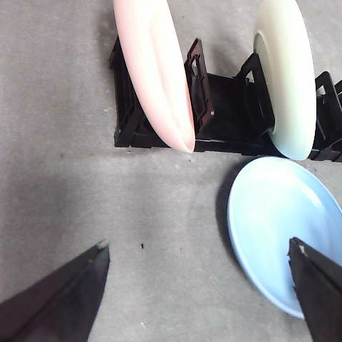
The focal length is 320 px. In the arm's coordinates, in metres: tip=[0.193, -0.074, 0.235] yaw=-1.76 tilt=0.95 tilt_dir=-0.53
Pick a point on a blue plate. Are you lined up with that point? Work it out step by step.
Blue plate: pixel (290, 229)
Where the gripper would land if lowered vertically: (99, 310)
Error right in the picture: about 0.229 m
Error up in the picture: about 0.108 m
Picture right, in the arm's axes = (cos(yaw), sin(yaw)) = (cos(-1.76), sin(-1.76)) = (-0.188, -0.982)
Picture up, in the arm's axes = (-sin(yaw), cos(yaw)) = (0.982, -0.188)
Move = error right * picture right + error up * picture up = 0.229 * (-0.188, -0.982) + 0.108 * (0.982, -0.188) = (0.063, -0.245) m
Target = tip + move = (0.193, -0.074) + (0.063, -0.245) = (0.256, -0.319) m
Length of the move = sqrt(0.063^2 + (-0.245)^2) = 0.253 m
Lined up (within 0.02 m)? 0.253 >= 0.02, so no
